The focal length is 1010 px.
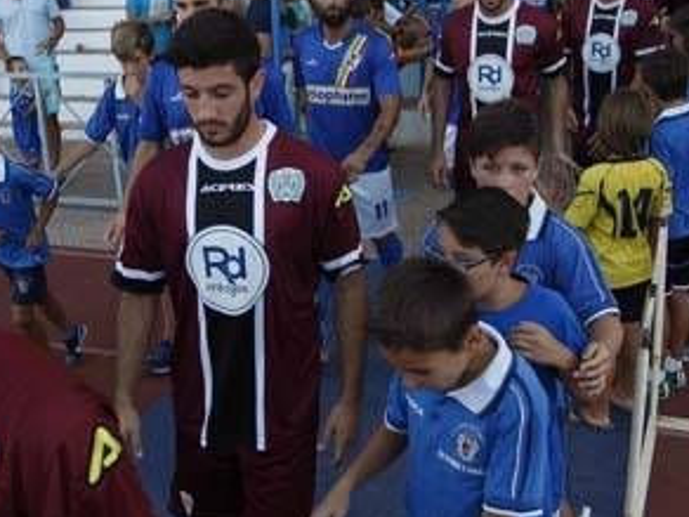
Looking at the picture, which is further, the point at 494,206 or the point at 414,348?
the point at 494,206

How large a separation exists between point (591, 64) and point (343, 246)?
14.6 ft

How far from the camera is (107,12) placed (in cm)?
1530

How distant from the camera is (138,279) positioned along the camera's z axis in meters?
3.19

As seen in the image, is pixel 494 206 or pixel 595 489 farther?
pixel 595 489

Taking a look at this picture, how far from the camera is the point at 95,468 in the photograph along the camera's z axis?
1.44 metres

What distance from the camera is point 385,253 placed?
638cm

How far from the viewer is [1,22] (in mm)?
10716

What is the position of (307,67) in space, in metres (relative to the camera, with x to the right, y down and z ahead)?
(-0.23, -1.14, 6.04)

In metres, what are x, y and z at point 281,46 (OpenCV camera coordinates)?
(-0.52, -1.74, 8.27)

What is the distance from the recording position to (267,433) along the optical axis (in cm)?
312

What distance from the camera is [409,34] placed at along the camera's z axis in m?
9.72

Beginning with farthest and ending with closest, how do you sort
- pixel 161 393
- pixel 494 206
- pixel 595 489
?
pixel 161 393
pixel 595 489
pixel 494 206

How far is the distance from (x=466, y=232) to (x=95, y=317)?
5139 mm

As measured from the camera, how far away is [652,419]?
14.6 feet

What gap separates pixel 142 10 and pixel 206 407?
7.02 m

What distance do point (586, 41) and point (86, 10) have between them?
1046 cm

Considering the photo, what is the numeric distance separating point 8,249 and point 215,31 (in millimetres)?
3426

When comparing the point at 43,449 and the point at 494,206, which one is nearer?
the point at 43,449

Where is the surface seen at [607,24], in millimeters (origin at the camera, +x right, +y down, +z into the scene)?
(1756, -1570, 6913)

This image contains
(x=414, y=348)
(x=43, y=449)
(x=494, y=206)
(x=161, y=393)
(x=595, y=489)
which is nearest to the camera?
(x=43, y=449)

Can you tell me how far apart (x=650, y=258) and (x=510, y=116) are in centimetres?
153

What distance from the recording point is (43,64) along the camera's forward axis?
10.4 meters
